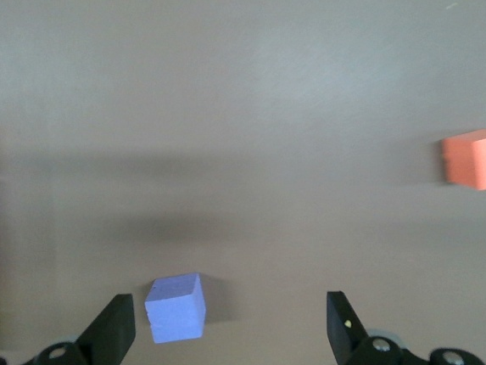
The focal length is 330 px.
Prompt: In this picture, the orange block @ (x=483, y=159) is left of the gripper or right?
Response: Right

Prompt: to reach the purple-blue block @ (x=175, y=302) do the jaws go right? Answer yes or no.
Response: No

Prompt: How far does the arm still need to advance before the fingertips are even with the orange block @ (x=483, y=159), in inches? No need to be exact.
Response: 8 in

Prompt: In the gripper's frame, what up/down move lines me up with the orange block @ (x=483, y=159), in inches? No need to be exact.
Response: Up: 2 in

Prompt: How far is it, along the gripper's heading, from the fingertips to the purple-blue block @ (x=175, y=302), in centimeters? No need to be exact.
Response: 22 cm

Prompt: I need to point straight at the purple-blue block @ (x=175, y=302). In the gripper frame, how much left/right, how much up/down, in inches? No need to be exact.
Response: Left: 3 in and down: 5 in

